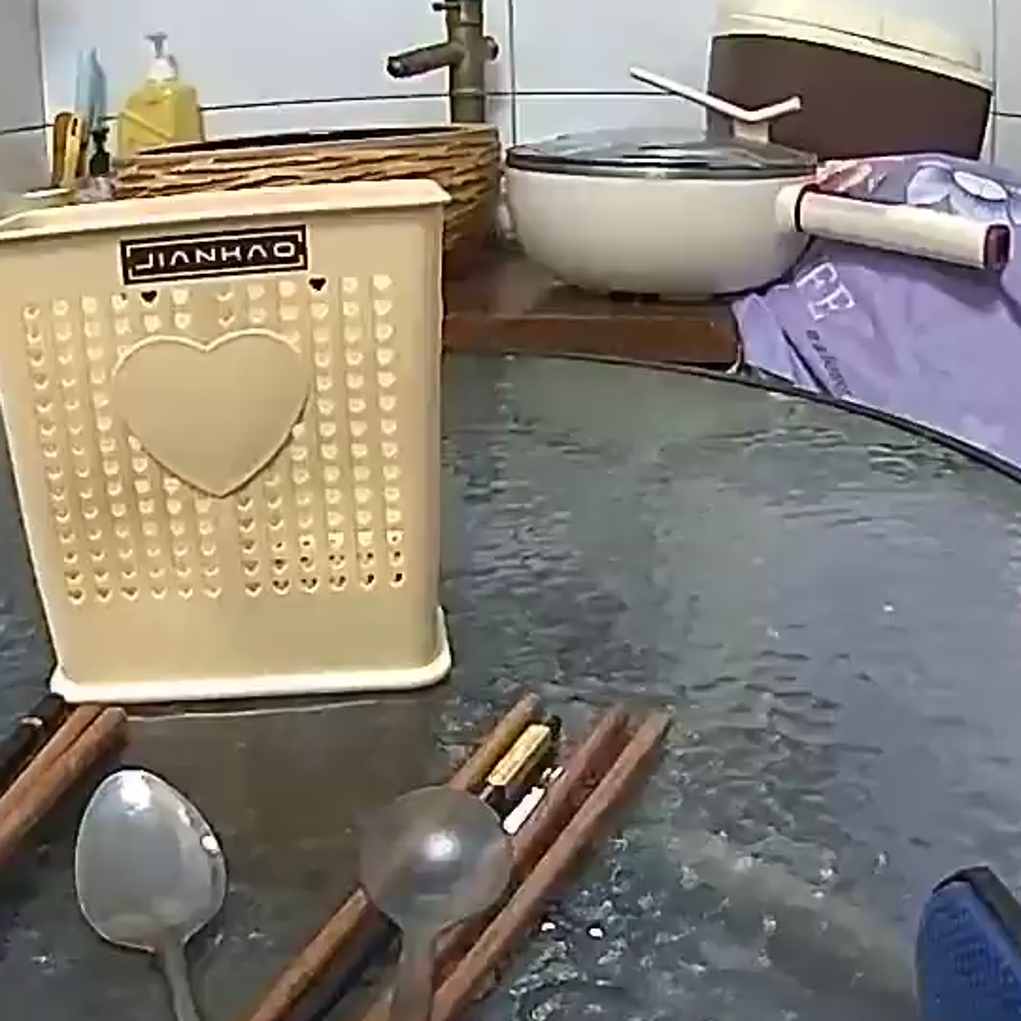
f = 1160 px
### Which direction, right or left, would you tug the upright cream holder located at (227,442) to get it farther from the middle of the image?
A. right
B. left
B

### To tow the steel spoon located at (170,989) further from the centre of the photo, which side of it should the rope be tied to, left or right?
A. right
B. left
B

